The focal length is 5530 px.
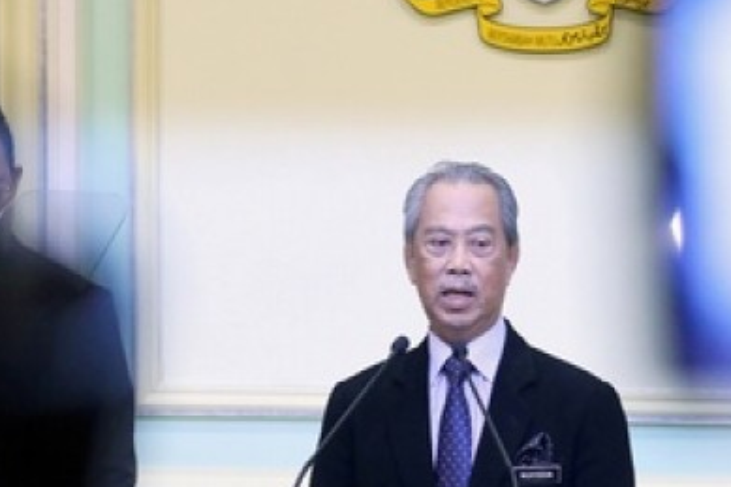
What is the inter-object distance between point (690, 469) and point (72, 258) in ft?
35.5

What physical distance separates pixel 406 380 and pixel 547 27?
4343 mm

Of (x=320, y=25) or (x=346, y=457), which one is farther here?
(x=320, y=25)

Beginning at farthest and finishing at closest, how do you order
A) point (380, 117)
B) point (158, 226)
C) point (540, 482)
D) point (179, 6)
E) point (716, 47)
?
1. point (179, 6)
2. point (540, 482)
3. point (158, 226)
4. point (380, 117)
5. point (716, 47)

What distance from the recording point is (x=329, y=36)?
36.5 feet

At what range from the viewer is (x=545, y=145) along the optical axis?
514 inches

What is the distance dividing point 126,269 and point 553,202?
11063 millimetres

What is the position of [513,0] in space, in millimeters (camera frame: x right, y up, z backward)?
(307, 502, -11446)

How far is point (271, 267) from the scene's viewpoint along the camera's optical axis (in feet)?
37.9

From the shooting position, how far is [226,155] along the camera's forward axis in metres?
8.50

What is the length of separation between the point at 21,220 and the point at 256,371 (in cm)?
1101

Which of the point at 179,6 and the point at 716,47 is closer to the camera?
the point at 716,47

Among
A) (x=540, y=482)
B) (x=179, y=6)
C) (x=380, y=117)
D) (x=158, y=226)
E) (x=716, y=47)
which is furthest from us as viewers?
(x=179, y=6)

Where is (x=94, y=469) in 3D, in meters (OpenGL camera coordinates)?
(-0.02, -0.02, -0.40)

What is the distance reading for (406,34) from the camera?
1109cm

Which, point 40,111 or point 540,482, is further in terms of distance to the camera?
point 540,482

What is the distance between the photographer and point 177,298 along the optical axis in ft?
1.51

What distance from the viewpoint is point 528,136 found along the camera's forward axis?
39.3ft

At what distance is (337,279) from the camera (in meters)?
11.5

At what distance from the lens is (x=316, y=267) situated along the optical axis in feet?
37.8

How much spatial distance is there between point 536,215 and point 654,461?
0.59 metres

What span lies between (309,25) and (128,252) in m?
10.7

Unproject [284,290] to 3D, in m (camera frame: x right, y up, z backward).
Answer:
(-0.17, -0.10, -11.52)
